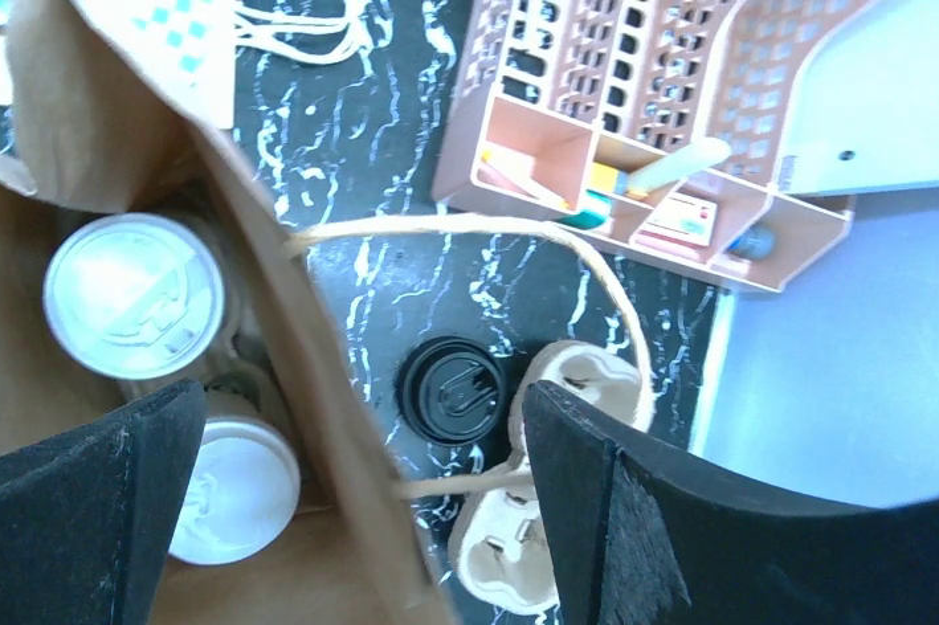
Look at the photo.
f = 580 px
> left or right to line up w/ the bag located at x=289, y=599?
Left.
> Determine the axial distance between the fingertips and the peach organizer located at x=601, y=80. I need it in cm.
Around 35.1 cm forward.
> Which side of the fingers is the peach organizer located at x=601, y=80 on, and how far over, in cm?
My estimate is 17.9 cm to the right.
